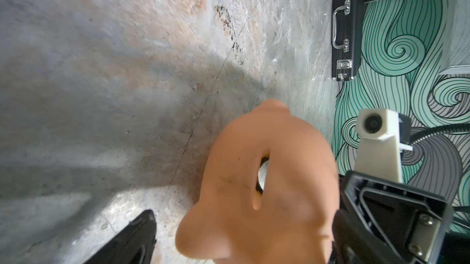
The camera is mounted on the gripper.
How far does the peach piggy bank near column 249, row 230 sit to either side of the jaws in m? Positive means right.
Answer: +0.003
